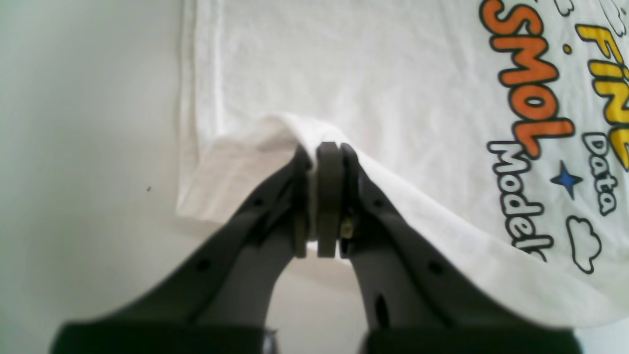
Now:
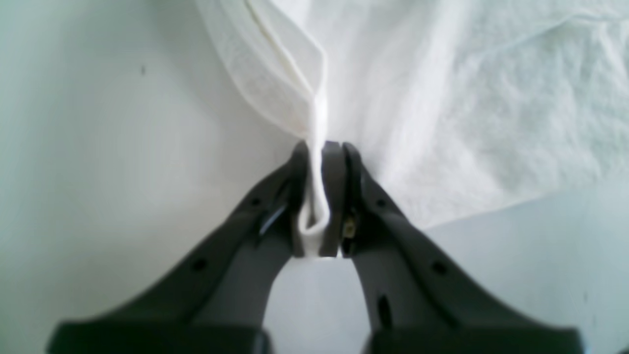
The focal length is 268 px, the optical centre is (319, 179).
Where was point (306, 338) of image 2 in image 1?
out of view
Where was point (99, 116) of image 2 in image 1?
[96, 226]
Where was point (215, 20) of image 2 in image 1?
[205, 179]
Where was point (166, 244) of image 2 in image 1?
hidden
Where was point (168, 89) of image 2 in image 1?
[158, 218]
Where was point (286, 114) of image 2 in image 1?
hidden
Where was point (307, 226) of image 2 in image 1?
moved
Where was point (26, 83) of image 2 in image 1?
[37, 183]
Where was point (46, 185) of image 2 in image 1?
[38, 273]
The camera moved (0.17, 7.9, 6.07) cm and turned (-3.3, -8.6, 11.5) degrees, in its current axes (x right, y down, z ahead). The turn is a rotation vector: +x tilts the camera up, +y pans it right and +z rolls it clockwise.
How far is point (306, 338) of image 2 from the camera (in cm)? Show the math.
Match in image 1: out of view, so can't triangulate
Depth by eye: about 12.0 cm
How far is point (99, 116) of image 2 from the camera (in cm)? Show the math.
Match in image 1: (96, 226)
Lens distortion: small
Without the rotation = (96, 226) rotated by (3.3, 8.6, -11.5) degrees = (169, 241)
Shift in y = 241 - 116 = 125 px
Pixels from centre = 241 - 179 = 62 px
Depth = (focal length * move down - pixels from centre * move ahead) / shift = (268 * 7.9 - 62 * 6.07) / 125 = (2117.2 - 376.34) / 125 = 1740.86 / 125 = 13.9 cm
